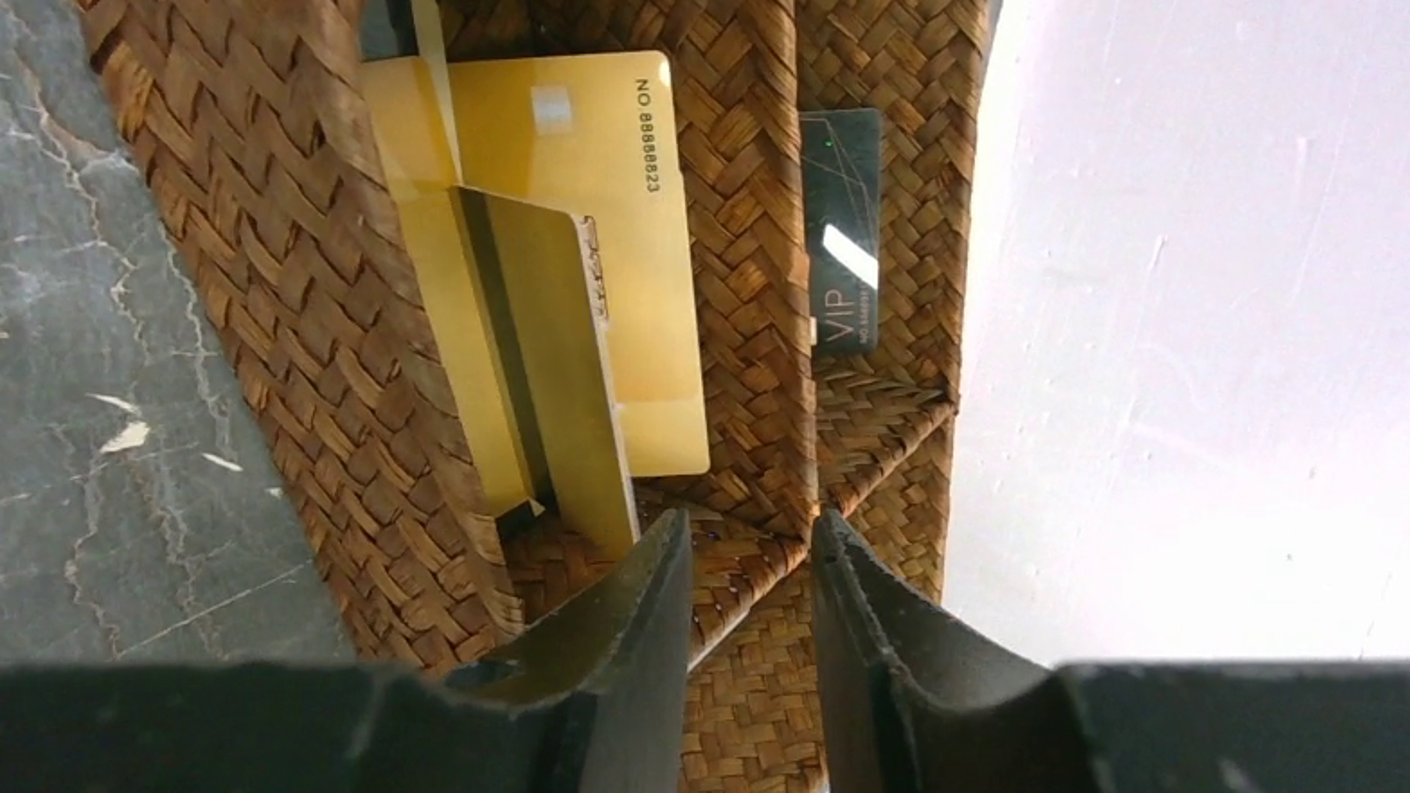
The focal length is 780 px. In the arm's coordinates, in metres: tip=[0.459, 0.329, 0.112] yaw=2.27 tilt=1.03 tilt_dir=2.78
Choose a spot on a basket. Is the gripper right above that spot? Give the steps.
Basket: pixel (738, 270)
Where the gripper would land: (468, 414)
Gap right in the image ~ 0.045 m
Gap up in the image ~ 0.034 m
Image right, in the arm's axes = (cos(yaw), sin(yaw)) = (cos(2.27), sin(2.27)) = (-0.644, 0.765)
Image up, in the arm's axes = (-sin(yaw), cos(yaw)) = (-0.765, -0.644)
Move = gap right * image right + gap up * image up = 0.045 * (-0.644, 0.765) + 0.034 * (-0.765, -0.644) = (-0.055, 0.013) m
Goal = tip + move = (0.459, 0.329) + (-0.055, 0.013) = (0.404, 0.342) m
Length of the move = sqrt((-0.055)**2 + 0.013**2) = 0.057 m
Lined up (within 0.02 m)? 0.057 >= 0.02, so no
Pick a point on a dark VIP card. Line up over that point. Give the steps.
Dark VIP card: pixel (842, 234)
Where the gripper would land: (468, 414)
Gap right in the image ~ 0.132 m
Gap up in the image ~ 0.025 m
Image right, in the arm's axes = (cos(yaw), sin(yaw)) = (cos(2.27), sin(2.27)) = (-0.644, 0.765)
Image up, in the arm's axes = (-sin(yaw), cos(yaw)) = (-0.765, -0.644)
Move = gap right * image right + gap up * image up = 0.132 * (-0.644, 0.765) + 0.025 * (-0.765, -0.644) = (-0.104, 0.085) m
Goal = tip + move = (0.459, 0.329) + (-0.104, 0.085) = (0.355, 0.414) m
Length of the move = sqrt((-0.104)**2 + 0.085**2) = 0.134 m
Lined up to begin with (within 0.02 m)? 0.134 >= 0.02, so no
